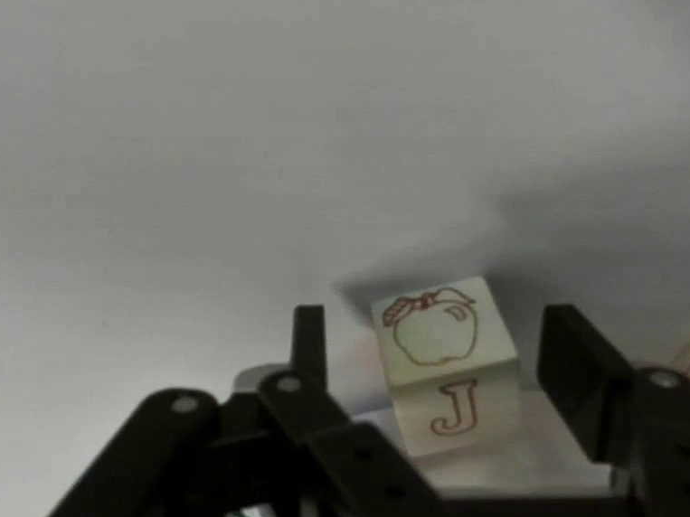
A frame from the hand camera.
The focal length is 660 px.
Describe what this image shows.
A dark robotic gripper has its two fingers on either side of a pale toy block with reddish markings, above a plain light surface.

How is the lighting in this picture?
The lighting is dim and greyish, with soft shadows on the surface.

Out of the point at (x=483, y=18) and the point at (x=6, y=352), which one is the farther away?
The point at (x=6, y=352).

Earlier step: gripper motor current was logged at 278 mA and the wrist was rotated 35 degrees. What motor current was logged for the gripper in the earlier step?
278 mA

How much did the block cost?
I can't tell the block's price from a photo.

